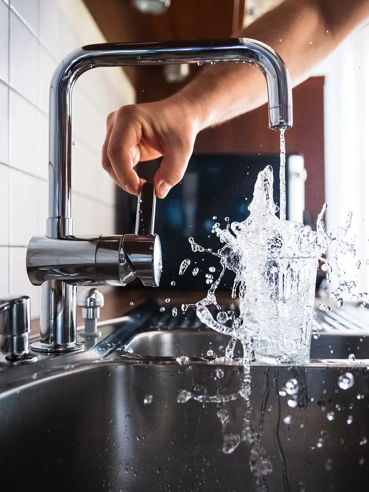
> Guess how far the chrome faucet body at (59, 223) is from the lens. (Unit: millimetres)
734 mm
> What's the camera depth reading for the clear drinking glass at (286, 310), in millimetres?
753 mm
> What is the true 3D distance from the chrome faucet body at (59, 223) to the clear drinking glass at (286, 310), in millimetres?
265 mm
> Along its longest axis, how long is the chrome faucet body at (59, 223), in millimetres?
374 mm
